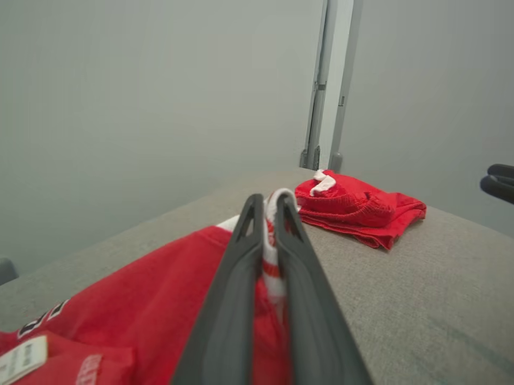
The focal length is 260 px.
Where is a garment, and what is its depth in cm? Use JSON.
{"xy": [346, 206], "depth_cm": 33.0}
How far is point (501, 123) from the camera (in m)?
0.636
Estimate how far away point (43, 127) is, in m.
0.429
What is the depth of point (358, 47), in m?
0.883
